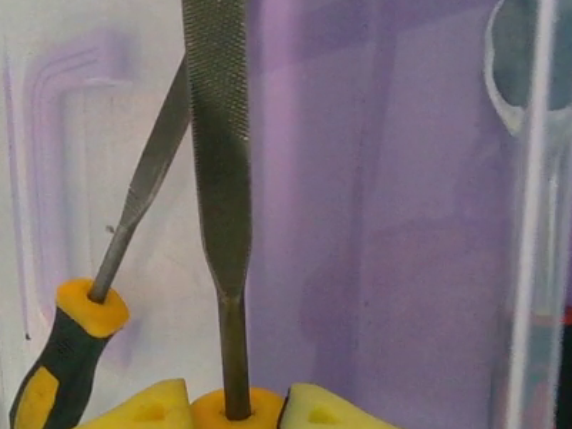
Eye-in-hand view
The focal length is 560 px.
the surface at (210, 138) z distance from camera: 72 millimeters
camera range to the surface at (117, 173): 219 millimeters
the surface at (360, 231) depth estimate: 183 millimeters
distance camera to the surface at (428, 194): 171 millimeters
